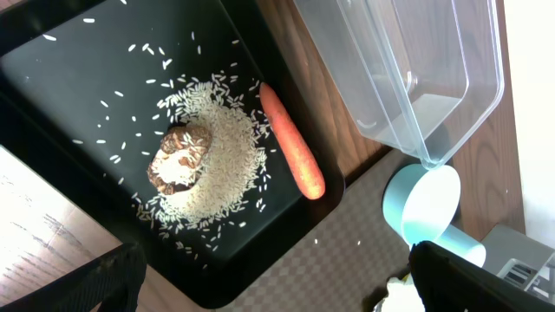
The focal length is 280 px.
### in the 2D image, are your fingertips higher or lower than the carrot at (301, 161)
lower

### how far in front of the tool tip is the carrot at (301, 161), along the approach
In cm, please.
18.4 cm

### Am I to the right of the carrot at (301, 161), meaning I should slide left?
no

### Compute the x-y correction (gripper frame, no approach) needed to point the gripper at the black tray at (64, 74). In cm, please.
left by 15.2 cm, up by 3.8 cm

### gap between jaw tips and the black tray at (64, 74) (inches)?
8.1 in

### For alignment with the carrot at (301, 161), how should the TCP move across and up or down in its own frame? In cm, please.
right by 2.2 cm, down by 5.9 cm

